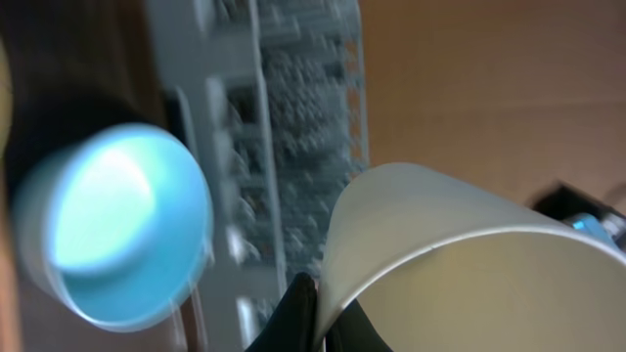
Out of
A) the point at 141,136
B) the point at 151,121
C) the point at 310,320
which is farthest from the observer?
the point at 151,121

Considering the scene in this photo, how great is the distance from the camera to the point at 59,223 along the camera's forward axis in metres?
0.19

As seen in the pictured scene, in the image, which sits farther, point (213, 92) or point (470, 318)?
point (213, 92)

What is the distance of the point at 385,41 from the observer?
0.80m

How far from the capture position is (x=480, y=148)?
79.2 centimetres

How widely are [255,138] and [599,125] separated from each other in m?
0.83

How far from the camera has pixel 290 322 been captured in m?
0.06

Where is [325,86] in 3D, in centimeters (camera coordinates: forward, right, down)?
(58.9, 1.8, -16.8)

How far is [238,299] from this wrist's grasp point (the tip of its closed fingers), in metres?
0.22

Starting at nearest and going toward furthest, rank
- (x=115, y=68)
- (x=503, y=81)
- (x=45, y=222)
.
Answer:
(x=45, y=222) → (x=115, y=68) → (x=503, y=81)

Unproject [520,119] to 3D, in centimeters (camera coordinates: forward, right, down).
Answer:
(75.0, 48.9, -13.6)

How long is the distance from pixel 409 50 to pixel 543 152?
404mm

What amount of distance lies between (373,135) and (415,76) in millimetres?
182

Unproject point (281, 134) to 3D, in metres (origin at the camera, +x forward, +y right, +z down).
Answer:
(0.478, -0.051, -0.064)

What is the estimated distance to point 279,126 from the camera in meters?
0.47

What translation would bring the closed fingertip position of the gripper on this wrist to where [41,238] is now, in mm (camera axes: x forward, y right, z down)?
(58, -132, -4)

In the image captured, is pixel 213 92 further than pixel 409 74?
No

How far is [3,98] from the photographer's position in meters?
0.16

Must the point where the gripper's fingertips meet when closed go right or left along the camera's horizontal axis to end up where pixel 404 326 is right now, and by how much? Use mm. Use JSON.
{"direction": "right", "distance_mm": 39}

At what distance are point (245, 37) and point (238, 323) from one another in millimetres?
246

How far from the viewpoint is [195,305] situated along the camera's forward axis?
298mm

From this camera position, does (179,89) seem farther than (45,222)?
Yes

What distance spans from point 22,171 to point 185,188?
0.308 feet

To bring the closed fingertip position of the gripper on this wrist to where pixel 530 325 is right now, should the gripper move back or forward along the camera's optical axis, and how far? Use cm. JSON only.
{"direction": "forward", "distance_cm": 2.4}

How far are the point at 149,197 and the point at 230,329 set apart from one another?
146mm

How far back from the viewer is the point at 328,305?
71mm

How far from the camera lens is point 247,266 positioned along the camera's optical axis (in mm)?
276
